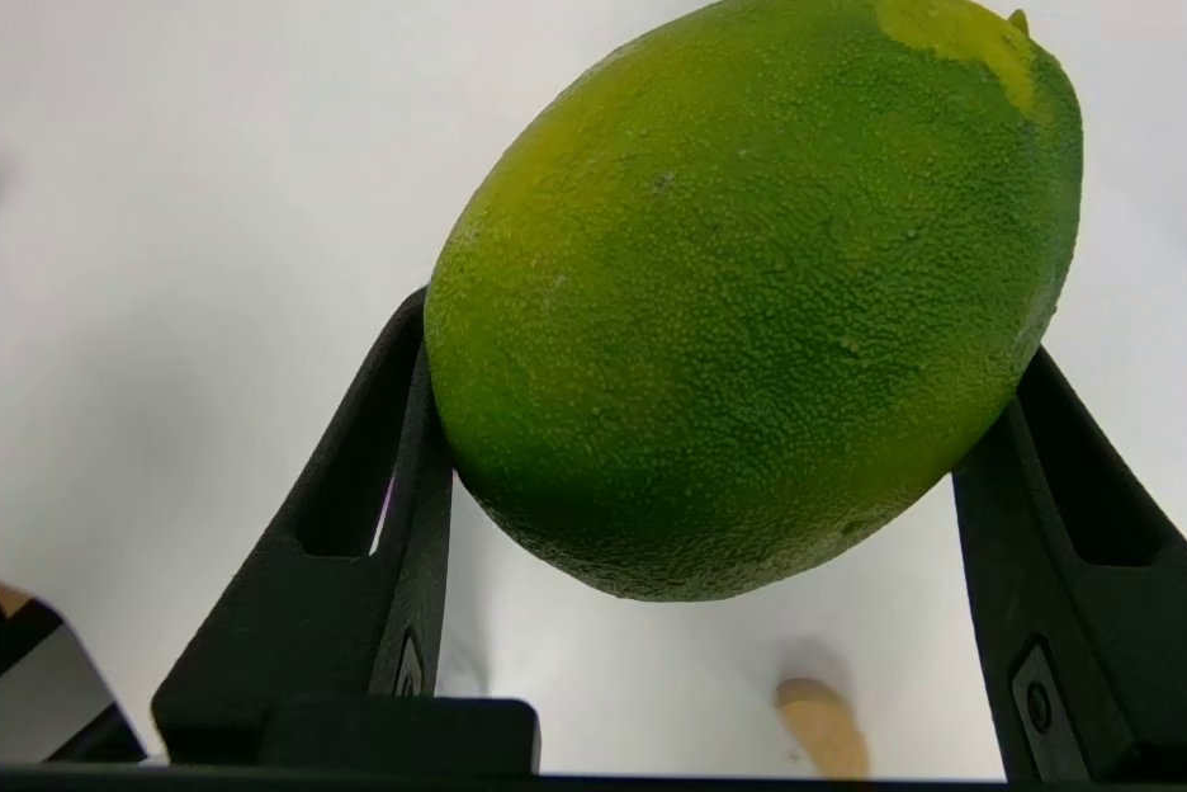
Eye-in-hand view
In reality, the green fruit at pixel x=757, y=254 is 7.7 cm wide.
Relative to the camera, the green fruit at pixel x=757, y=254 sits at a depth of 7.5 cm.
